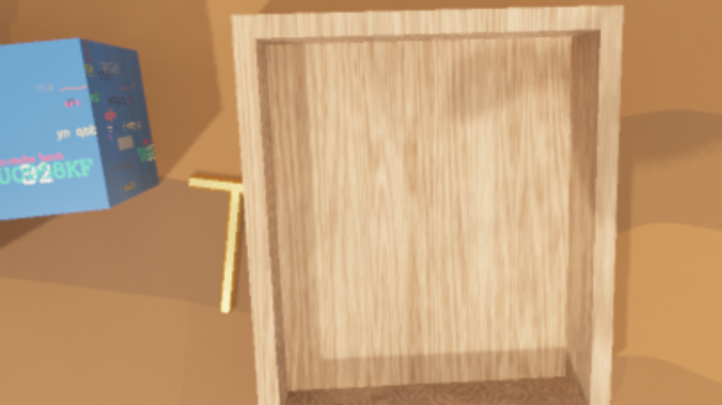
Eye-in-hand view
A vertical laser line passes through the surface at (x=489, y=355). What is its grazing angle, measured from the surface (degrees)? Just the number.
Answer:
90
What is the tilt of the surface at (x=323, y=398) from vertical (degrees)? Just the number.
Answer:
0
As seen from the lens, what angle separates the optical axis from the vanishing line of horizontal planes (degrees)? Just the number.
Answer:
82
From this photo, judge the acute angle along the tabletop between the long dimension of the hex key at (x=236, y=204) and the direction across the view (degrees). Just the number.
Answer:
83
